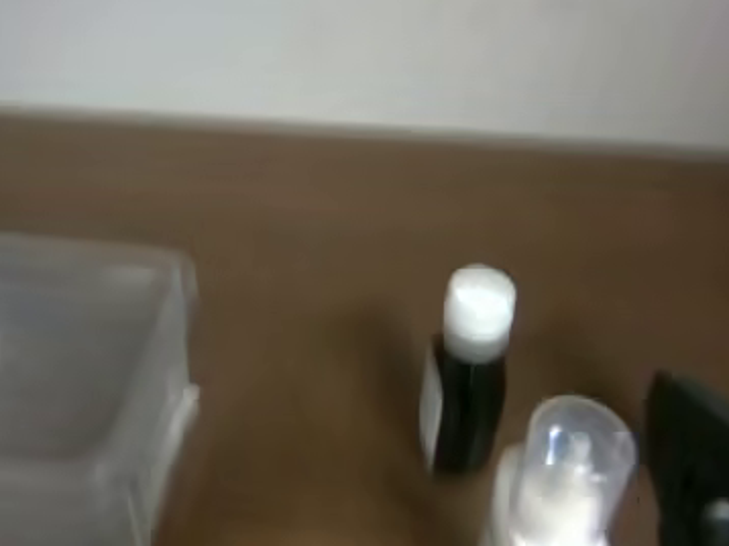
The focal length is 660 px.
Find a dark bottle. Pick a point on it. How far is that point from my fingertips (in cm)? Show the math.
Where the fingertips would meet: pixel (273, 419), depth ≈ 9.5 cm
Dark bottle: pixel (465, 390), depth ≈ 30.7 cm
Ahead = object depth - fingertip depth = 30.7 - 9.5 = 21.2 cm
Right of the fingertips ≈ 8.9 cm
Down from the fingertips ≈ 6.4 cm
Distance = √(ahead² + right² + down²) = √(21.2² + 8.9² + 6.4²) = 23.9 cm
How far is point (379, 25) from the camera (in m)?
0.603
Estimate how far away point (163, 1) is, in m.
0.630
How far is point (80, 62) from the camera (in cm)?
68.3
